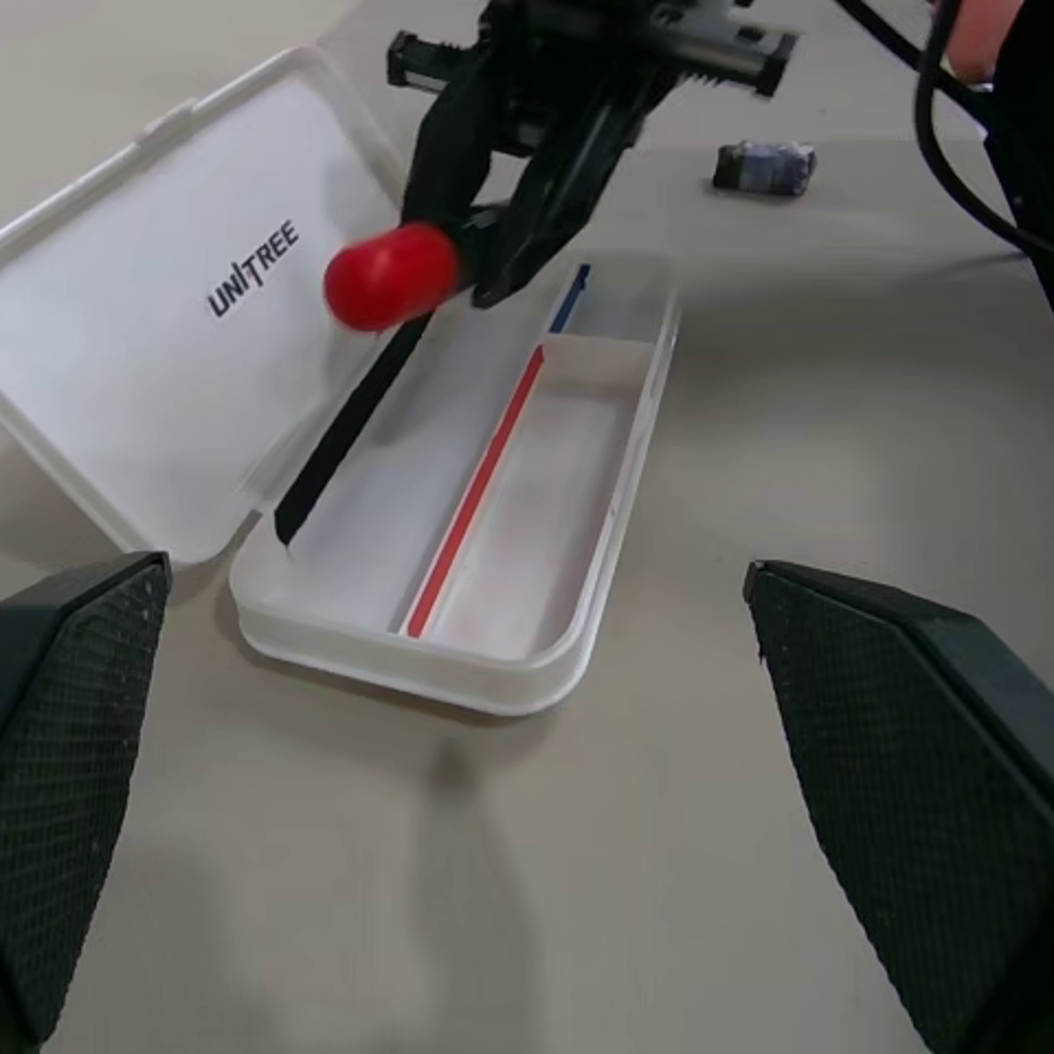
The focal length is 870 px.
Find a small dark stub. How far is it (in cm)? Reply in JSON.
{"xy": [763, 167], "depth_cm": 36.3}
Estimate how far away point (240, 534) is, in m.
0.240
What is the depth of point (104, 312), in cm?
21.6
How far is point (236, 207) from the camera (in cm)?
25.4
